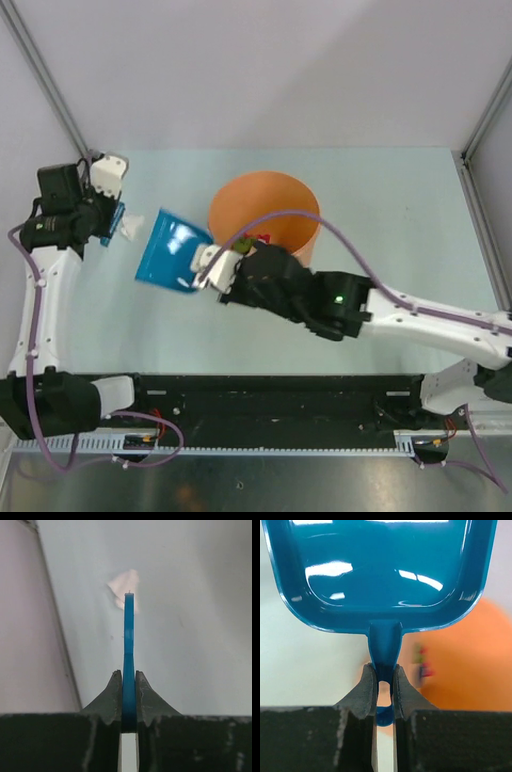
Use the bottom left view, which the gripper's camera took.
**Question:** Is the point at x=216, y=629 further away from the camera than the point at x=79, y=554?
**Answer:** No.

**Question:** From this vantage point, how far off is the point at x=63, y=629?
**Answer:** It's roughly 45.7 cm from the lens.

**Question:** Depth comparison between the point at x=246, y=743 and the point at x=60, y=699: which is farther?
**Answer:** The point at x=60, y=699, I'd say.

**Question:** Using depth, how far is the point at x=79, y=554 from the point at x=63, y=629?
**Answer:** Roughly 16.5 cm.

